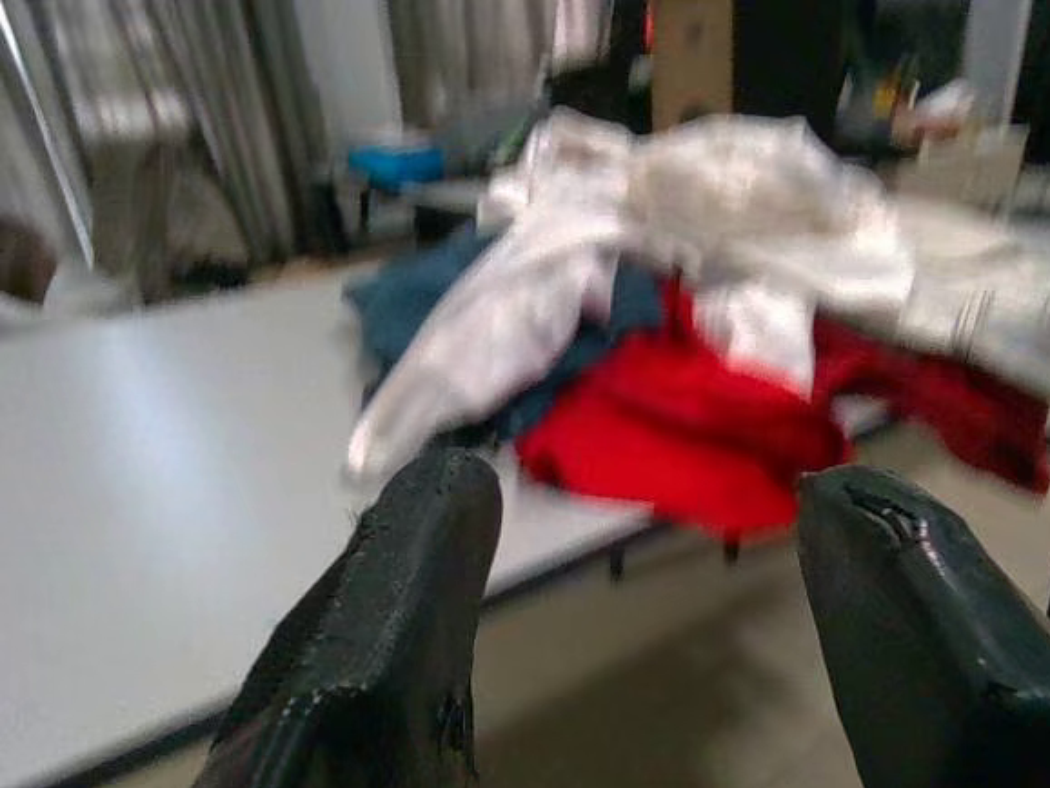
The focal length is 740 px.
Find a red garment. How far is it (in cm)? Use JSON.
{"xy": [987, 422], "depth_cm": 45.6}
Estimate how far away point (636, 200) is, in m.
0.514
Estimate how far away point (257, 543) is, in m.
0.385
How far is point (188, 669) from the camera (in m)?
0.301
